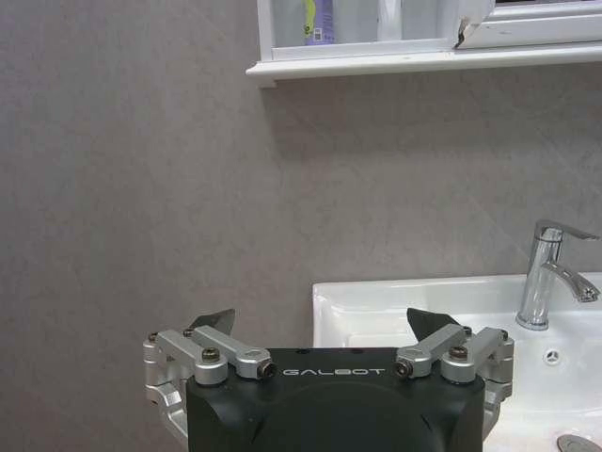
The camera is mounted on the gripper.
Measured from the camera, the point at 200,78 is 64 centimeters away.
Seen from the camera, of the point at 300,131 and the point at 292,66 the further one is the point at 300,131.
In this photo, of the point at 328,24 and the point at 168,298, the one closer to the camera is the point at 328,24.
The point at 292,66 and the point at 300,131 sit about 15 centimeters from each other.
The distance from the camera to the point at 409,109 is 64 centimeters.
